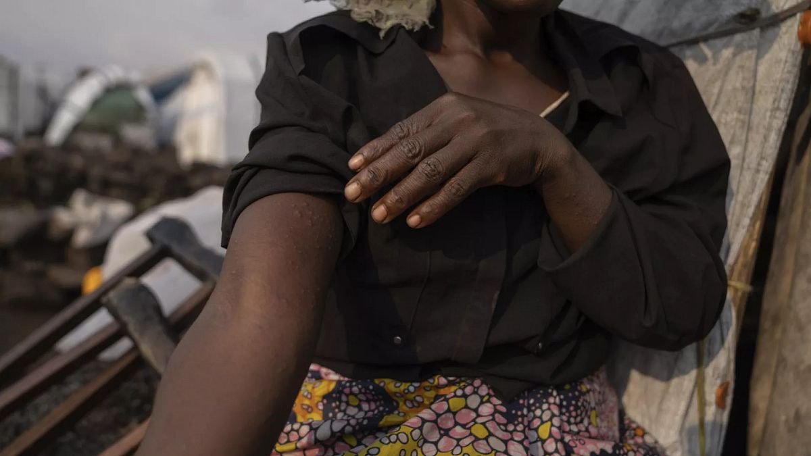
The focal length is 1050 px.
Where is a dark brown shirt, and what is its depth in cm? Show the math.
Pixel: (499, 230)
Edge pixels: (239, 165), (718, 250)
Size in the image = √((718 - 239)² + (250 - 165)²) = 486 px
Physical size ≈ 47.0 cm
Distance from the camera = focal length × physical size / size in the image = 1050 × 47.0 / 486 = 101.5 cm
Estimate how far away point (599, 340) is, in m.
1.100
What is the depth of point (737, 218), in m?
1.159
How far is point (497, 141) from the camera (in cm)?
93.2
